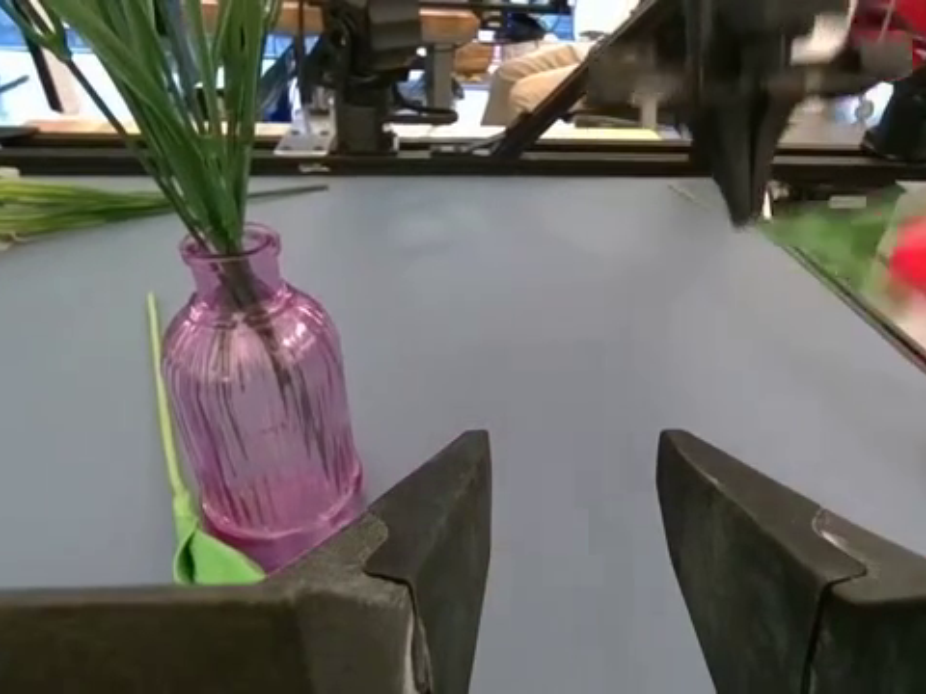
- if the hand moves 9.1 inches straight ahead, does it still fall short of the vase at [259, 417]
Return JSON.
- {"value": false}
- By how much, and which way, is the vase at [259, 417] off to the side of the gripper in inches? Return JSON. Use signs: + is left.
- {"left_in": 3.8}
